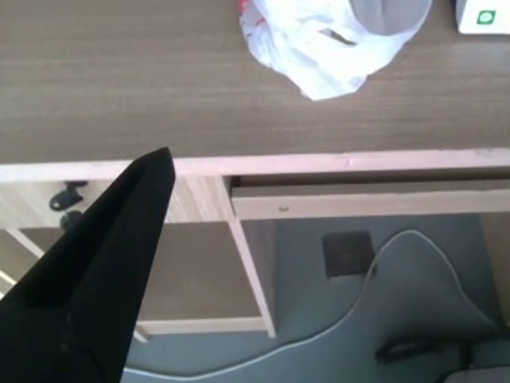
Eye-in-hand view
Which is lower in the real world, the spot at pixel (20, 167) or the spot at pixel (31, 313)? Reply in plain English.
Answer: The spot at pixel (20, 167) is lower.
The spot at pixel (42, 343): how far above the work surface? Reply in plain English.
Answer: Its height is 10.8 inches.
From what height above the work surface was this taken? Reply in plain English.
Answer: The camera is at 13.8 inches.
